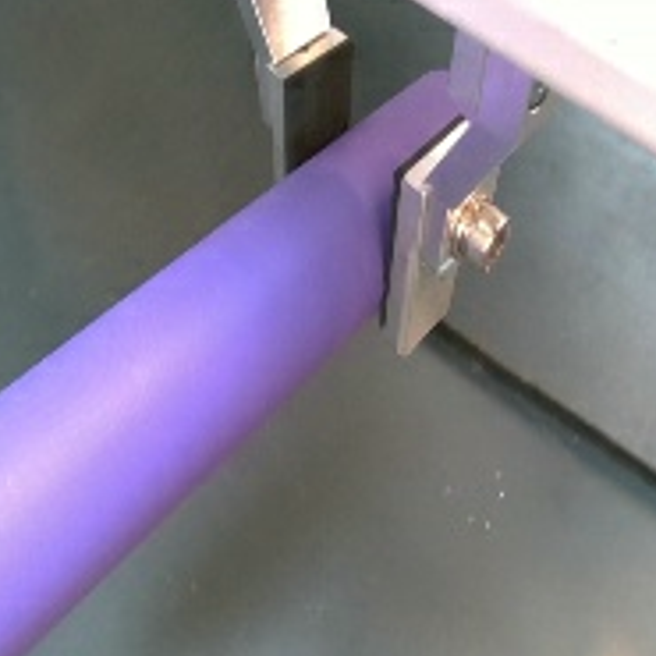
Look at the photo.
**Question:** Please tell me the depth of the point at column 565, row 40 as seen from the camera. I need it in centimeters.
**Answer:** 6.5 centimeters.

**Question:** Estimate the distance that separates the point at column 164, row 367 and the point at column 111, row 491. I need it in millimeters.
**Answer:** 21 millimeters.

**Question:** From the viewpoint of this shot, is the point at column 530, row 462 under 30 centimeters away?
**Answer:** Yep.

